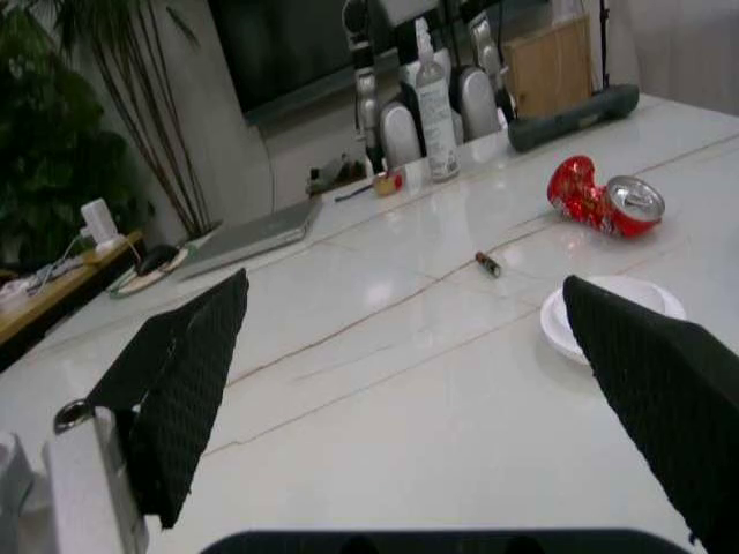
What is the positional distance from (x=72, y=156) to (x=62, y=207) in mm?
241

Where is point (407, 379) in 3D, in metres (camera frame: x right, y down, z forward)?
(0.039, 0.067, 0.343)

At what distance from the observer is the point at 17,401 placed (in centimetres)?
61.2

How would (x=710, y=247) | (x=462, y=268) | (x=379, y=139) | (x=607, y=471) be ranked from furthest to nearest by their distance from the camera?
(x=379, y=139) > (x=462, y=268) > (x=710, y=247) > (x=607, y=471)

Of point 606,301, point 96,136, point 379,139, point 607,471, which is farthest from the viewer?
point 96,136

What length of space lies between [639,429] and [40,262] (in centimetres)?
293.0

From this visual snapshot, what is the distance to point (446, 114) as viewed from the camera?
0.680m

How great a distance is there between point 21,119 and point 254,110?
1369mm

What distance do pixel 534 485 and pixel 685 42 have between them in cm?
169.8

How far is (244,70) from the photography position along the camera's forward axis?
7.568 feet

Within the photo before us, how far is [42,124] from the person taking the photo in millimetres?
2254

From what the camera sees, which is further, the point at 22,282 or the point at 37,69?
the point at 37,69

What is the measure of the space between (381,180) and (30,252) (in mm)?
2617

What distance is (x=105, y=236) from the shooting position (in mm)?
1652

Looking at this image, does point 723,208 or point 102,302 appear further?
point 102,302

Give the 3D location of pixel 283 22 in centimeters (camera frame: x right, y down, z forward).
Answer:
(-48.3, -115.2, 219.2)

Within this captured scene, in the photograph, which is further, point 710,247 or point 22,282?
point 22,282

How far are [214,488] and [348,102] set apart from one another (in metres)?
2.314

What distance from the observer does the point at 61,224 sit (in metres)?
2.259

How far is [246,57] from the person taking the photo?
2278 mm

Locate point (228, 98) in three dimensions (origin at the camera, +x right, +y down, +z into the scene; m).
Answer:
(-0.918, -0.919, 2.483)

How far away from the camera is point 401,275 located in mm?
493

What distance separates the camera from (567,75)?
1.948 m
